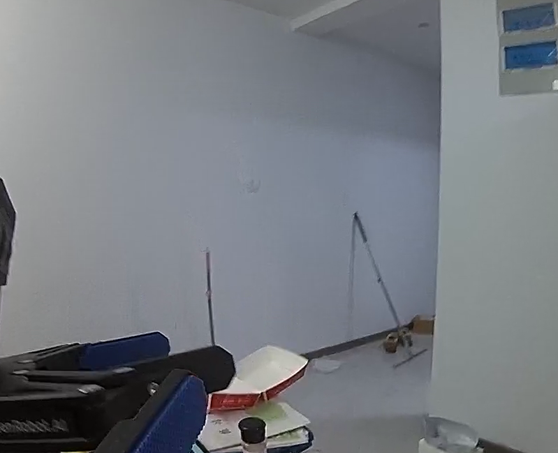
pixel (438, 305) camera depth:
1.90 m.
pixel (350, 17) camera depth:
2.58 m.
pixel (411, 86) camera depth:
3.48 m.
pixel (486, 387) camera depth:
1.67 m.
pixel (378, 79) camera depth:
3.29 m.
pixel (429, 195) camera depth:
3.66 m.
